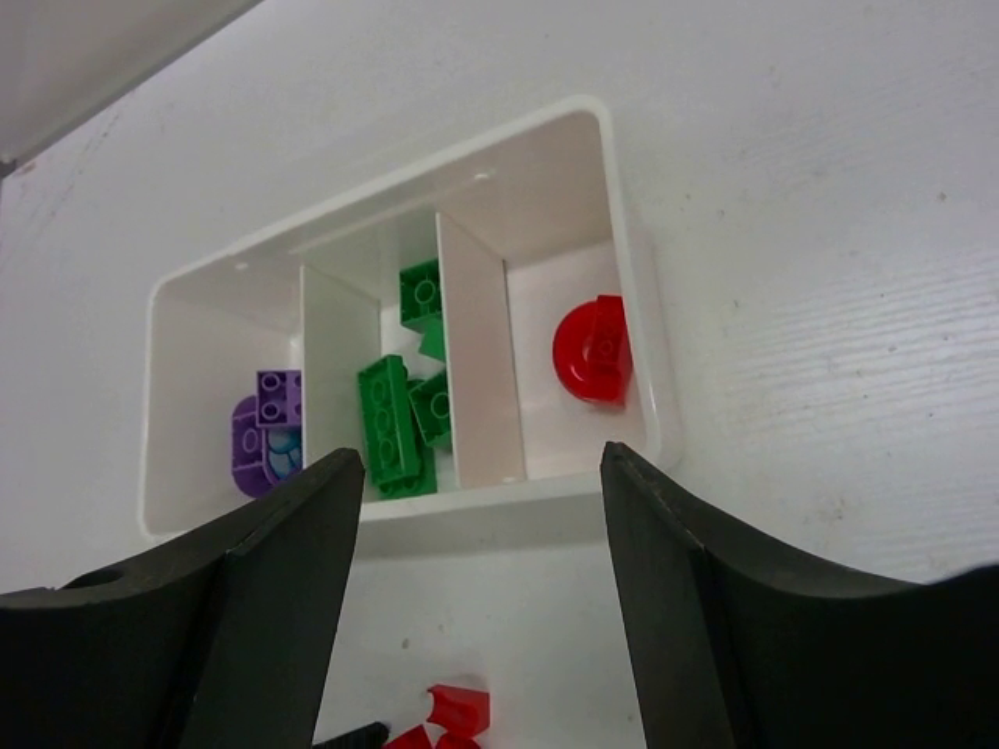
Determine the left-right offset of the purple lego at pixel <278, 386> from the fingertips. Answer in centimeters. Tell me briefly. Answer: It's 11.6 centimetres to the left.
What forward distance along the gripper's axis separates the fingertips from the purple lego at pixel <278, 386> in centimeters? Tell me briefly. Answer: Still 13.1 centimetres.
